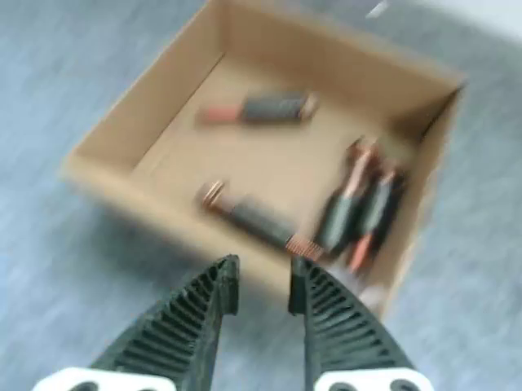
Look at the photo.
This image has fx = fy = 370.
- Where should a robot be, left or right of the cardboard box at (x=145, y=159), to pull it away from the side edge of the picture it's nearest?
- Right
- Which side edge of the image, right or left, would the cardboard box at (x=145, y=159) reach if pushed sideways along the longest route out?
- Right
